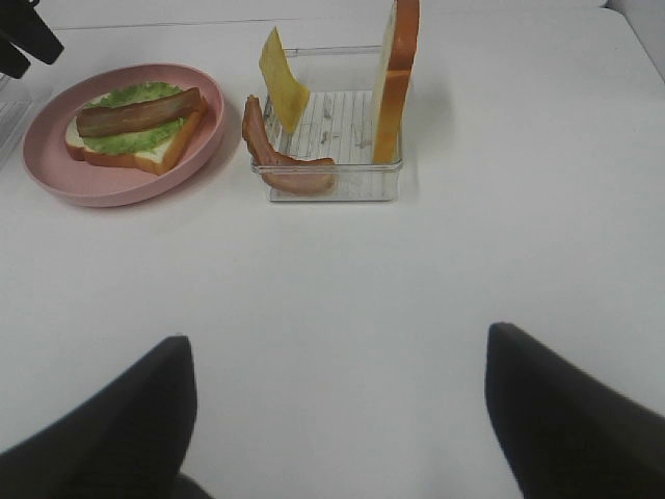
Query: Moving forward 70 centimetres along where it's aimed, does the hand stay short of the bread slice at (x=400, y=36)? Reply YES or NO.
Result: NO
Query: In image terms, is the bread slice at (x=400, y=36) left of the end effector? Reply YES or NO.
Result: NO
